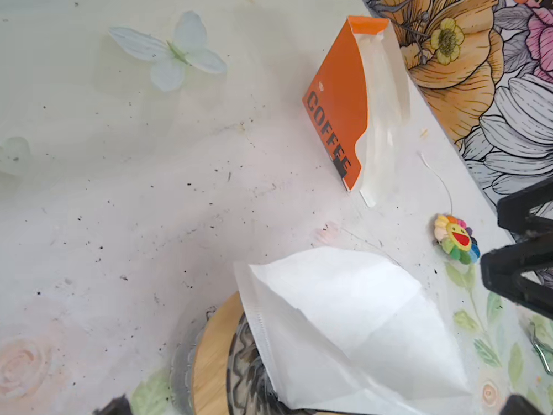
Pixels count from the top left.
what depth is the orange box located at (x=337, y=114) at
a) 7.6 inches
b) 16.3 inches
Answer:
b)
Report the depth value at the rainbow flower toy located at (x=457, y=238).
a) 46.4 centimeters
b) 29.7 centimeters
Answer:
a)
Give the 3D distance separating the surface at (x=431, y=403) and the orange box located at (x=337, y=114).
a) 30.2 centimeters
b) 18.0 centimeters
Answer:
a)
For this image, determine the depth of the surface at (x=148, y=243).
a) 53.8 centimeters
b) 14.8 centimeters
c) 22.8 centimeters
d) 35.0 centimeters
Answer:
d)
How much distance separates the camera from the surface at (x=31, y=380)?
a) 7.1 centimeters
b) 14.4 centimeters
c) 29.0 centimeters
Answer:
c)
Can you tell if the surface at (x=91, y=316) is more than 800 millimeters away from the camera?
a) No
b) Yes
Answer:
a)
